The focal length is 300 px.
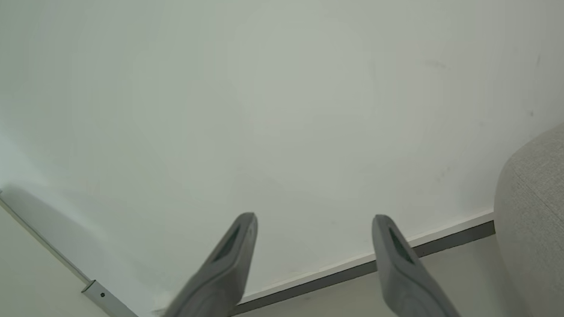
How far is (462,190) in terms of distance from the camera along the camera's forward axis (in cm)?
61.0

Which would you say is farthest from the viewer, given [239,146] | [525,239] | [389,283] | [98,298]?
[98,298]

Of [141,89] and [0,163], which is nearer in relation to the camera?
[141,89]

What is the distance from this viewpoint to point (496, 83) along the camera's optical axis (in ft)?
1.71

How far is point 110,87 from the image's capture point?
2.375ft

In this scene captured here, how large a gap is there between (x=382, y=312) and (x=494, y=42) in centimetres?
60.0

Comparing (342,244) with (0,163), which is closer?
(342,244)

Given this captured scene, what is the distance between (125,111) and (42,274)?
0.47 meters

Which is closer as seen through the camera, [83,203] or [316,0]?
[316,0]

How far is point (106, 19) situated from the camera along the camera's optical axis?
661mm

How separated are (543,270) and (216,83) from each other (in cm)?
62.8

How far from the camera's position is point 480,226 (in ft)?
2.04

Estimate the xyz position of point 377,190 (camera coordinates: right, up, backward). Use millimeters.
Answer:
(221, -72, -661)

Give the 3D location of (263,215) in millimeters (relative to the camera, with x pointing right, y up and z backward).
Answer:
(-48, -150, -766)

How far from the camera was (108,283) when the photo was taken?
1032 millimetres

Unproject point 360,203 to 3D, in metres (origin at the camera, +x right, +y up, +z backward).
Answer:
(0.188, -0.107, -0.685)

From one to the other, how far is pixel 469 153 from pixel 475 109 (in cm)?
9.1

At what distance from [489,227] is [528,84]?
12.54 inches

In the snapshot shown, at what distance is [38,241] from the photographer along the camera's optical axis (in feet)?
2.61

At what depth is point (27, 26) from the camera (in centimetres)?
70.4

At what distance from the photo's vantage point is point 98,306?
2.680 ft

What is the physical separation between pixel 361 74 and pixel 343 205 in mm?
300

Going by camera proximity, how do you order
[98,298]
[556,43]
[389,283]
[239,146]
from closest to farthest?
[389,283] < [556,43] < [239,146] < [98,298]
